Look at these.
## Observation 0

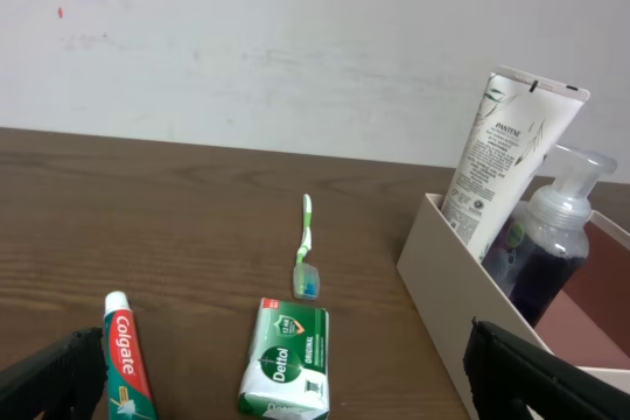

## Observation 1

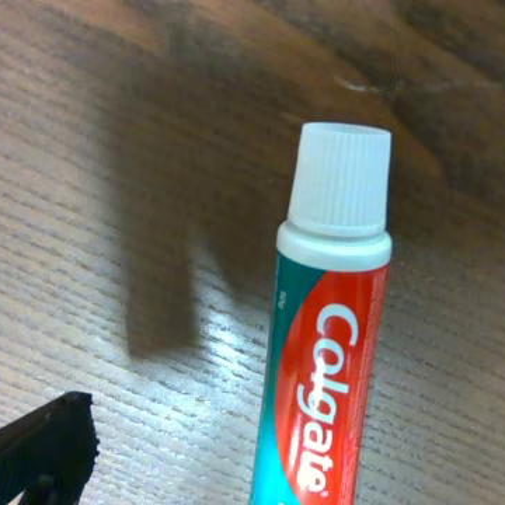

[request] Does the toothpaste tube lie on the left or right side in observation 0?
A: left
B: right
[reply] A
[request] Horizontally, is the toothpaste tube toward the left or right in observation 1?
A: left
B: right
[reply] B
